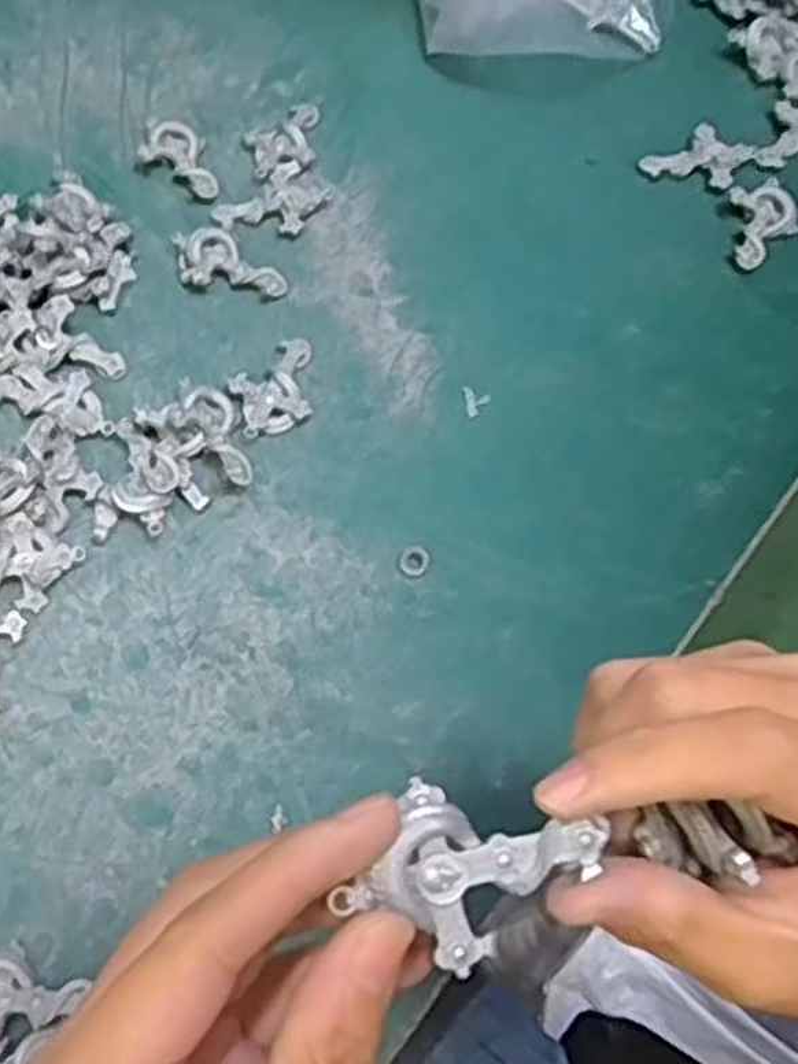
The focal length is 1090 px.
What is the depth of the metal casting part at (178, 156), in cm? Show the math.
Endpoints: (139, 146), (218, 194)
Actual size ≈ 4.1 cm
Apparent size = √((218 - 139)² + (194 - 146)²) = 92 px
Distance = focal length × actual size / apparent size = 1090 × 4.1 / 92 = 48.6 cm
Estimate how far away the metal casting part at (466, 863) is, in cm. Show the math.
Endpoints: (412, 777), (599, 872)
Actual size ≈ 3.8 cm
Apparent size = √((599 - 412)² + (872 - 777)²) = 210 px
Distance = focal length × actual size / apparent size = 1090 × 3.8 / 210 = 19.7 cm
